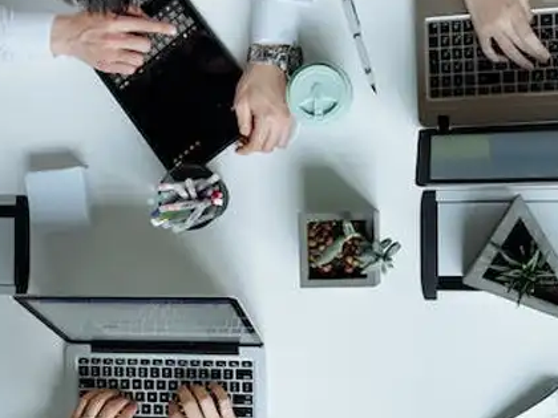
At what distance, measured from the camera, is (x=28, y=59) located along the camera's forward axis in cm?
126

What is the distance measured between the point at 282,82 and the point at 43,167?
0.35 meters

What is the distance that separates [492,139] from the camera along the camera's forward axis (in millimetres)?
1103

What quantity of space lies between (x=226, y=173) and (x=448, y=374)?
0.38 m

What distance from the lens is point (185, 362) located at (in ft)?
4.04

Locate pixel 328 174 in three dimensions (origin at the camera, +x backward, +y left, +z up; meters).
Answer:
(-1.20, -0.06, 0.04)

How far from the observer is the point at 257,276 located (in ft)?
4.00

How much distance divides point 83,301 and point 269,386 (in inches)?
10.5

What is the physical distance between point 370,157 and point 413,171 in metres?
0.06

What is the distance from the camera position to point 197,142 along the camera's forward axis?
4.01 feet

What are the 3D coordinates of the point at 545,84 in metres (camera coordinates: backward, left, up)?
(-1.13, -0.32, 0.15)

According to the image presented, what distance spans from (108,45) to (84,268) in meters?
0.30

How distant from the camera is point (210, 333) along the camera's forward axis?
1.22 m

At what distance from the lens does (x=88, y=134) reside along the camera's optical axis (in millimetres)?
1260

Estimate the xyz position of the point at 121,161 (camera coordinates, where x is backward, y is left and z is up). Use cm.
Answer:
(-125, 21, 6)

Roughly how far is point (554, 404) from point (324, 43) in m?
0.53

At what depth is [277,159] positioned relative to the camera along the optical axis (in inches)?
47.8

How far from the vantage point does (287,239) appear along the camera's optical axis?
1.21 m
